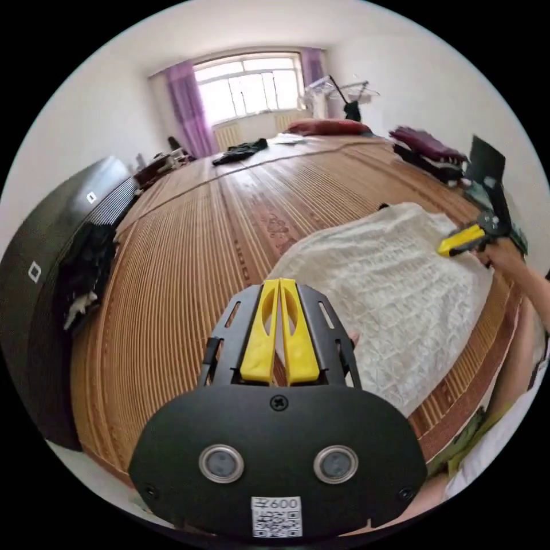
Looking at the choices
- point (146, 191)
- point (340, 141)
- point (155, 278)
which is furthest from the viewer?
point (146, 191)

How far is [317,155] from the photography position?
94.8 centimetres

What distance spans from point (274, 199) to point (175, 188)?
107.7 cm

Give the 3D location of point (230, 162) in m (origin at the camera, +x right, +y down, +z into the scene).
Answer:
(-0.429, -1.042, 1.171)

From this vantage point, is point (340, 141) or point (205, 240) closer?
point (205, 240)

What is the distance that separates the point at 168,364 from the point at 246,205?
63.7 cm

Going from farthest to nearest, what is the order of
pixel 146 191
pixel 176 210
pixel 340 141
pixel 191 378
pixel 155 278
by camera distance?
pixel 146 191, pixel 340 141, pixel 176 210, pixel 155 278, pixel 191 378

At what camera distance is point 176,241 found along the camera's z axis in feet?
1.941

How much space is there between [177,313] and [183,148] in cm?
565.2

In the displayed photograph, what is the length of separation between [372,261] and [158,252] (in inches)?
30.90

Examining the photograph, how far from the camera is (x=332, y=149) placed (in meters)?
0.992

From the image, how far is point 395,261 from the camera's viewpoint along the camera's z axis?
0.336 metres

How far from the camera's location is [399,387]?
0.641 ft

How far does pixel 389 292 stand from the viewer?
0.297 m

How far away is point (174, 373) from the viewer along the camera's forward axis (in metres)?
0.301

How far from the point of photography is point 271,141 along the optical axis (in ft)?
5.169

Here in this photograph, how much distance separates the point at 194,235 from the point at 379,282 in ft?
2.133

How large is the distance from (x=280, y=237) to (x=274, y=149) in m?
1.352

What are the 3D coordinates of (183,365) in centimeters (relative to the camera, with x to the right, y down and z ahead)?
(-22.7, 20.2, 31.1)

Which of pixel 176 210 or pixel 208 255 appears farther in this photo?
pixel 176 210

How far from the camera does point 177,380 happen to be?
29.0cm

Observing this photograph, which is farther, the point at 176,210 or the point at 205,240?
the point at 176,210

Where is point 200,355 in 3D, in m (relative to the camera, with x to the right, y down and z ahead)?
(-0.179, 0.171, 0.320)
